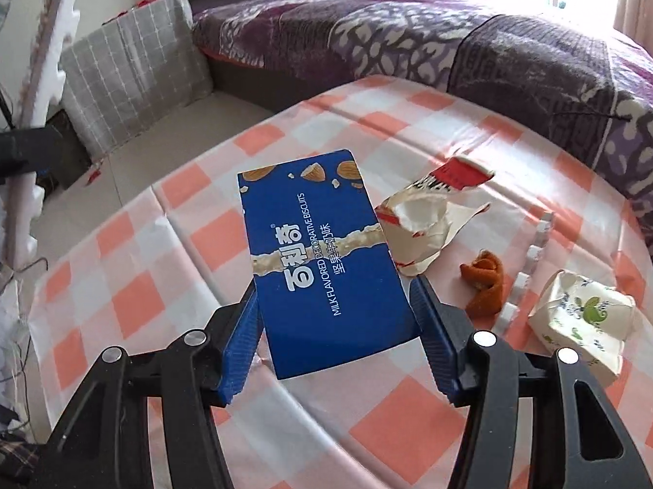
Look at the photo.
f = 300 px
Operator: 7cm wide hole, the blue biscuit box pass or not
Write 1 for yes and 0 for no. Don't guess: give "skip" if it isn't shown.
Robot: 1
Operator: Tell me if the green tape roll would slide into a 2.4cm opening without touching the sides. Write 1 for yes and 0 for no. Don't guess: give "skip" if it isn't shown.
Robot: skip
